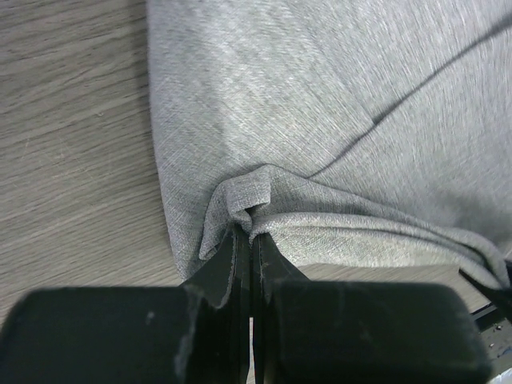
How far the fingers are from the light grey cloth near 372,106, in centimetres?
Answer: 8.5 cm
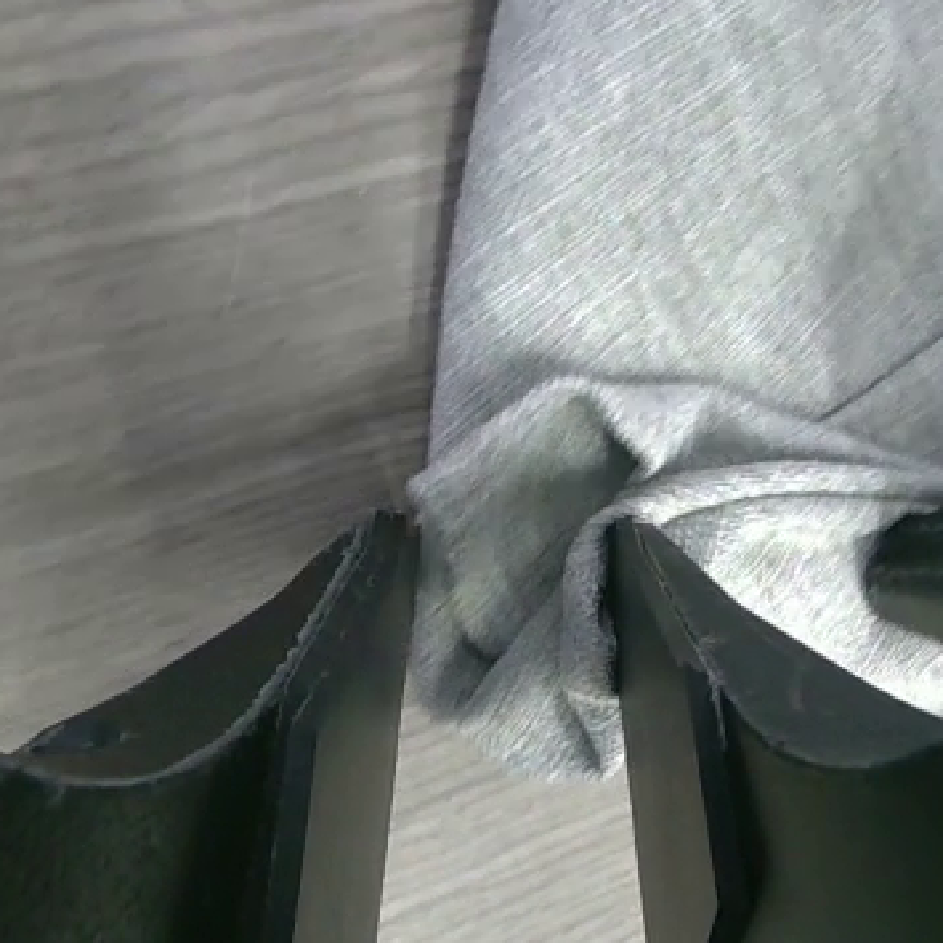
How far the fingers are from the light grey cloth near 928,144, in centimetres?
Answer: 9.9 cm
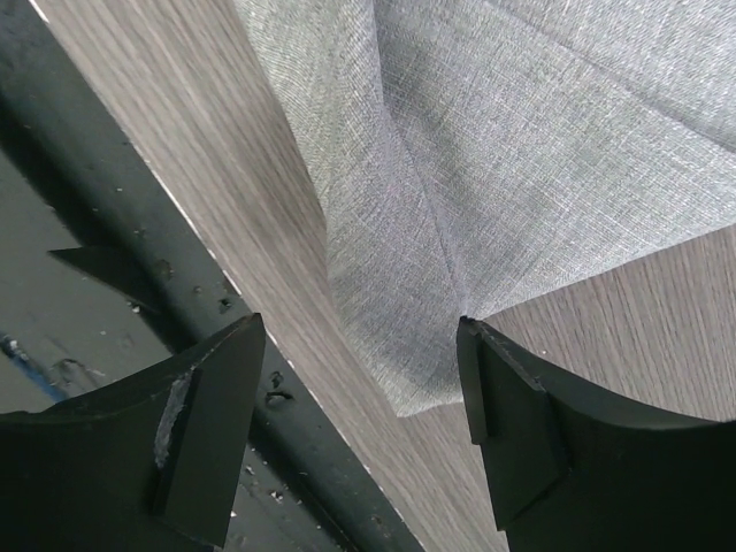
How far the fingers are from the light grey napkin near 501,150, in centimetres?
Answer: 8.7 cm
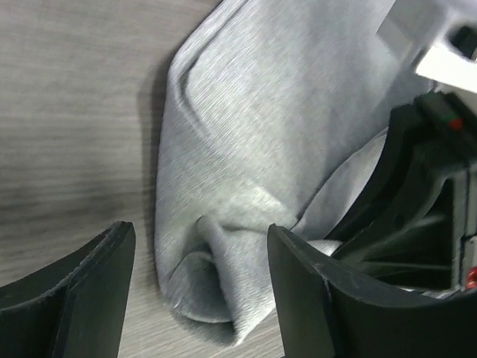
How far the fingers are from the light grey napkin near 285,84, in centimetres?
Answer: 10.9 cm
